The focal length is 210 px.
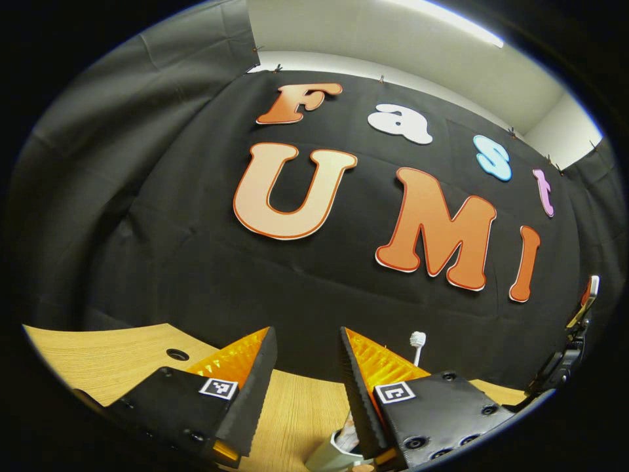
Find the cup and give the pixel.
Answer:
[333,452]

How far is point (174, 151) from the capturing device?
1.879 ft

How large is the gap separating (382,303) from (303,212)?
0.348 m

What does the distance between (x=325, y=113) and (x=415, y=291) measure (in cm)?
72.9

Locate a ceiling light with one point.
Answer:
(453, 17)

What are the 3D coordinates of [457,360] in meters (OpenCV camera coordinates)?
(0.474, 0.459, 0.447)

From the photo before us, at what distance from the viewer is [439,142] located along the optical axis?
59.8 cm

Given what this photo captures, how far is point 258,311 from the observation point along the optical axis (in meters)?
0.515

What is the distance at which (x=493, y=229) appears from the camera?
20.23 inches

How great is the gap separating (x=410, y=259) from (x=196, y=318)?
0.653 m

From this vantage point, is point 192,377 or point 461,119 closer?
point 192,377

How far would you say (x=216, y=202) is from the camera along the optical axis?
0.574 m

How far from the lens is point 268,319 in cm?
51.1

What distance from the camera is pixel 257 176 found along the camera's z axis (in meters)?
0.582

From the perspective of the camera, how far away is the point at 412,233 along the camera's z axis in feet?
1.728

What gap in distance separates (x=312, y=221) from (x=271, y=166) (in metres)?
0.233

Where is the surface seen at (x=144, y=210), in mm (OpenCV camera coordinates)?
(-598, -109, 553)

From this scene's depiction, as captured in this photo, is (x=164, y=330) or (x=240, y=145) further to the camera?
(x=240, y=145)

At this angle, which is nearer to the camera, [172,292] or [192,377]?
[192,377]
